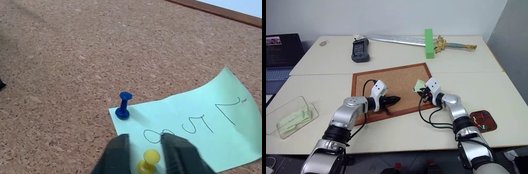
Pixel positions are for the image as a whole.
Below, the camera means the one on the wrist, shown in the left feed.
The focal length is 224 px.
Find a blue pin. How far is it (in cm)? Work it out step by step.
Location: (123, 105)
Edges: (120, 119), (127, 92)
Apparent size = √((127 − 120)² + (119 − 92)²) = 28 px
True size ≈ 1.5 cm
Distance from the camera = focal length × true size ÷ apparent size = 224 × 1.5 ÷ 28 = 12.0 cm
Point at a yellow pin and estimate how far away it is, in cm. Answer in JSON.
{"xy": [148, 162], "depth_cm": 8.9}
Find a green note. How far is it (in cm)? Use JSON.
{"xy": [195, 134], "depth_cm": 11.3}
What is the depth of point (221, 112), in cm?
12.5
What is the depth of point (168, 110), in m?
0.124
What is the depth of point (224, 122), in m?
0.119
